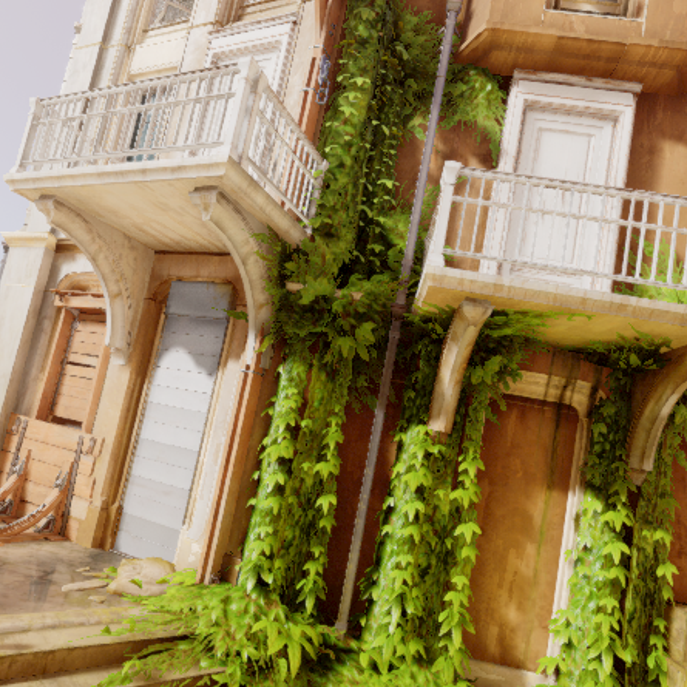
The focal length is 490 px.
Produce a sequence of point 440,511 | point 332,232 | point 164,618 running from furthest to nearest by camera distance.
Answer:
point 332,232 → point 440,511 → point 164,618

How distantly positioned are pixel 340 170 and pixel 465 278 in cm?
297

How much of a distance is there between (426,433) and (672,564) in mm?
3409

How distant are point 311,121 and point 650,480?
627 cm

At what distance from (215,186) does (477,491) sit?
457cm

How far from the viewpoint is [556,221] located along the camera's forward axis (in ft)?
22.5

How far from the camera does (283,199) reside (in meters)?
6.15

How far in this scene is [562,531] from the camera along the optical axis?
20.0 feet

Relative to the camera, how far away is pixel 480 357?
584 cm

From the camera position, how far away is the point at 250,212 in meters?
5.76

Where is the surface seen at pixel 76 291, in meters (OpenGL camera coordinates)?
(-4.43, 0.84, -8.18)

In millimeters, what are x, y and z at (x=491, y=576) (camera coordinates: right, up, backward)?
(1854, -2937, -6016)

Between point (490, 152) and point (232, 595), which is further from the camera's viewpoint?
point (490, 152)

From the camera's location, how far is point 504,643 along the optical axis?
5.85m

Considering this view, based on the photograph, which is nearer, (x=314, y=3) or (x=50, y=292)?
(x=314, y=3)

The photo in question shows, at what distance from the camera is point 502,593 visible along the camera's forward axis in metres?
5.97

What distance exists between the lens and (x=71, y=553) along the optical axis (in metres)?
6.56

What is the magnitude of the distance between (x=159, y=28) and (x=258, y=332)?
22.9 feet

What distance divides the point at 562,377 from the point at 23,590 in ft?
21.9

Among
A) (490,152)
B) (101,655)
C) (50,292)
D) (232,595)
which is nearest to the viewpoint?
(101,655)

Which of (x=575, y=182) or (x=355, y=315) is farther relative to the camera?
(x=355, y=315)

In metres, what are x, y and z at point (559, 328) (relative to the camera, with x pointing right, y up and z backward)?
(2.33, 0.14, -5.42)

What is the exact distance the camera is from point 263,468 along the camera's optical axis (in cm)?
600
